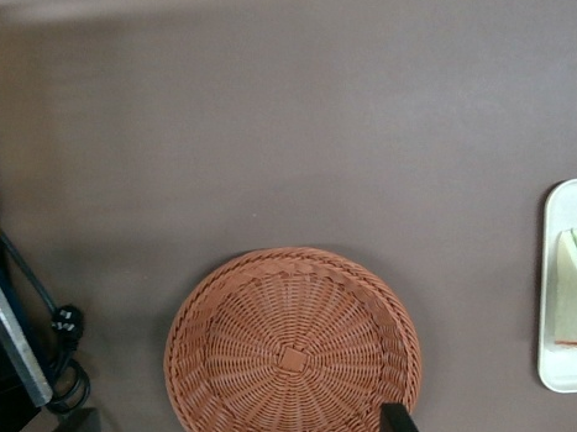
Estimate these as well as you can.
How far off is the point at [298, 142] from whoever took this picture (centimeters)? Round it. 55cm
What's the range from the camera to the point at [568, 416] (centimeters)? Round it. 58cm
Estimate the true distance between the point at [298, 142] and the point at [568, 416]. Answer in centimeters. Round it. 49cm
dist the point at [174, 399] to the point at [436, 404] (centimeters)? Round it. 33cm
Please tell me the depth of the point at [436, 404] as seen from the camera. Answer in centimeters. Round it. 59cm
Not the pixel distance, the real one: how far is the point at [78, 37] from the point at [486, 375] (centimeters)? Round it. 62cm
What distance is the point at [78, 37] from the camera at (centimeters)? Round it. 55cm
